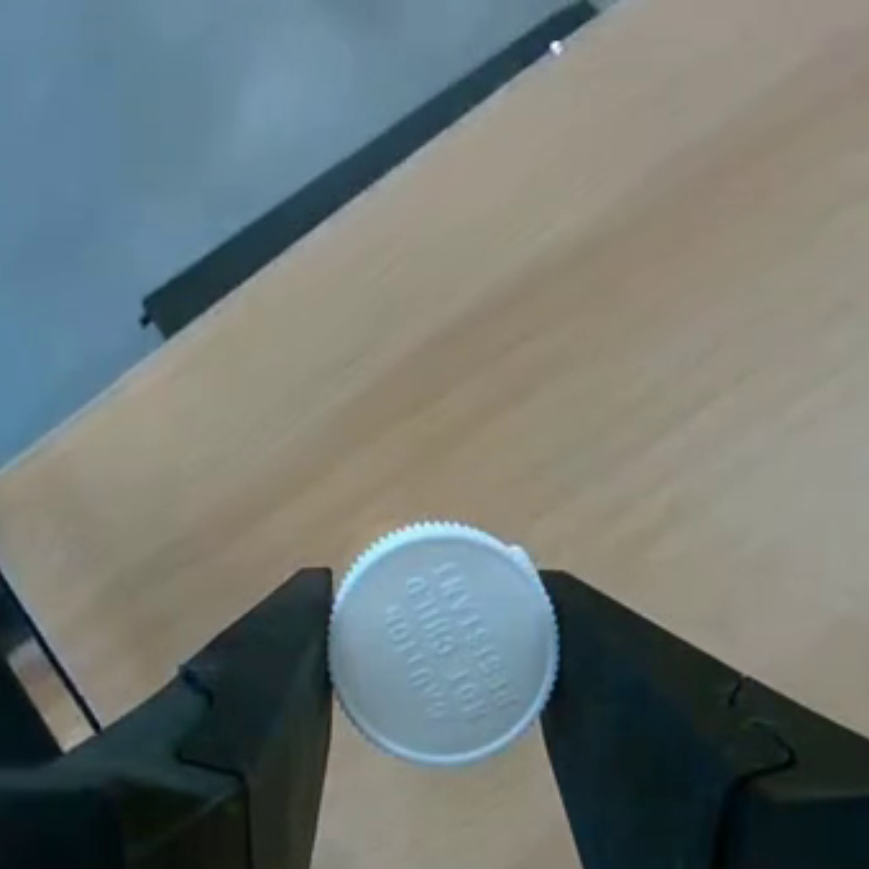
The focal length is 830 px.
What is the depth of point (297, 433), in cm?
15.9
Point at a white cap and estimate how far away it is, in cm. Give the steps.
Pixel: (443, 650)
Endpoints: (443, 525), (443, 765)
Size in the image = 765 - 525 = 240 px
Real size ≈ 2.6 cm
Distance from the camera = focal length · real size / size in the image = 830 · 2.6 / 240 = 9.0 cm
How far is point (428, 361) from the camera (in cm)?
15.7
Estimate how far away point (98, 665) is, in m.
0.158
